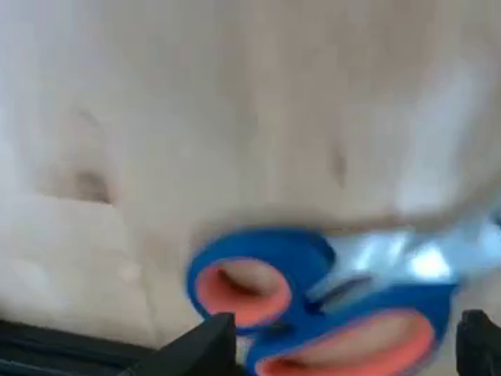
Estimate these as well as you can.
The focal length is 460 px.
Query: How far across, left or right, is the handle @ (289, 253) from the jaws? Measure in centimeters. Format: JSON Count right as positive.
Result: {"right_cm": -1.5}
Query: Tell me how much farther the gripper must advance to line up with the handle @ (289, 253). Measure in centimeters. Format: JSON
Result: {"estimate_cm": 3.9}
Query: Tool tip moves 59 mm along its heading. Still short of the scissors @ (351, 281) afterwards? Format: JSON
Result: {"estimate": false}
